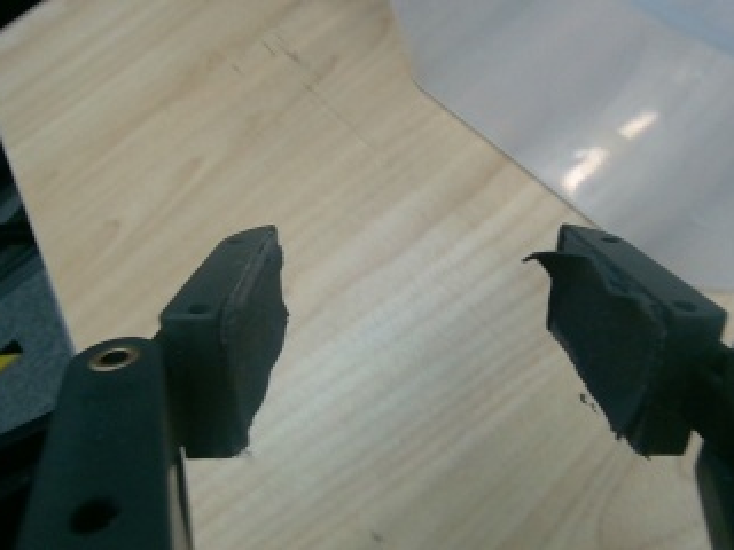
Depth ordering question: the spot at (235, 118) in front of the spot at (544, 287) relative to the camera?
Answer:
No.
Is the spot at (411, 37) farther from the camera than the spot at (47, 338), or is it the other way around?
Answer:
The spot at (47, 338) is further.
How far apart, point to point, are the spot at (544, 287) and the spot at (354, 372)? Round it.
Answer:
About 7 centimeters apart.
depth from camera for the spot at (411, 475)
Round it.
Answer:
That's 15 centimeters.
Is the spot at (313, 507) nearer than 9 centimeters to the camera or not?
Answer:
No.
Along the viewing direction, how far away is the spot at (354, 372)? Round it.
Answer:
I'd say 17 centimeters.
